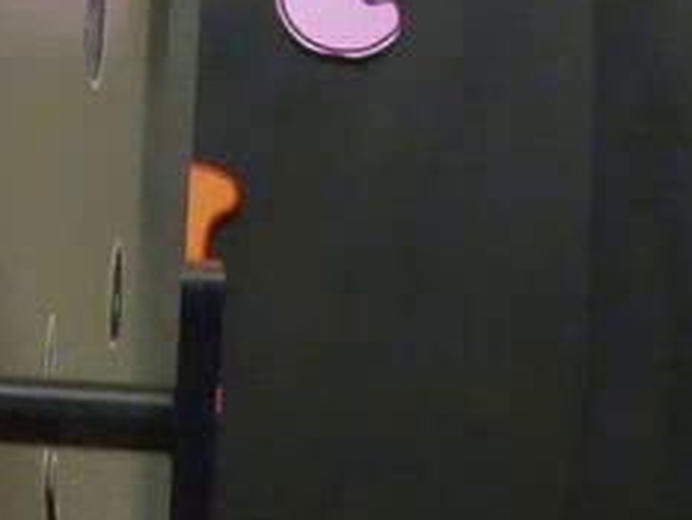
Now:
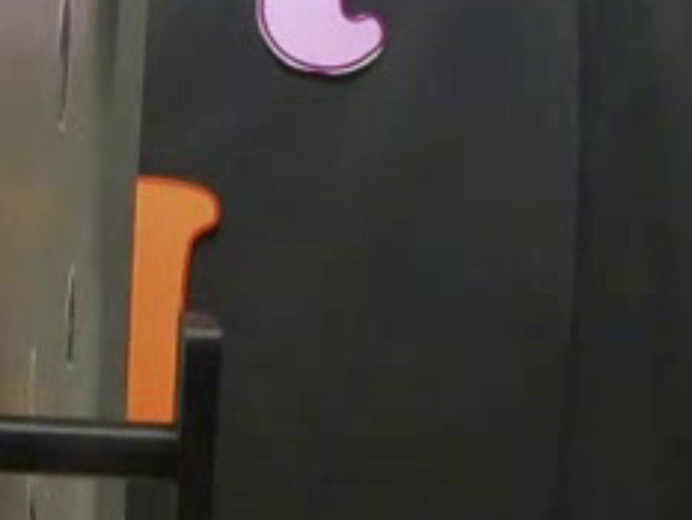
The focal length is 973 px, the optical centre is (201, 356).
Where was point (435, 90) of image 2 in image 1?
[451, 74]
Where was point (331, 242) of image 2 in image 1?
[348, 228]
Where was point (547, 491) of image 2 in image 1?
[564, 480]
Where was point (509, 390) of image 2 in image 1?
[526, 378]
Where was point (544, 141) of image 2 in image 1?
[560, 127]
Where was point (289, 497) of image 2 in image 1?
[307, 487]
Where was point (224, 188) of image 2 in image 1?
[241, 170]
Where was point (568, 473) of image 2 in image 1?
[584, 462]
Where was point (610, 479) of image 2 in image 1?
[627, 467]
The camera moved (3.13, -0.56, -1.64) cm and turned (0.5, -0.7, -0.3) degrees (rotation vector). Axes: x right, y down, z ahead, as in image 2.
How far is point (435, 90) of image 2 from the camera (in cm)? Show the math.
Same point in image 1: (451, 74)
Lens distortion: too large to triangulate
Depth by eye ≈ 109.4 cm
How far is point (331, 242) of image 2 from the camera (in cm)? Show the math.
Same point in image 1: (348, 228)
Lens distortion: too large to triangulate
Depth by eye ≈ 107.8 cm
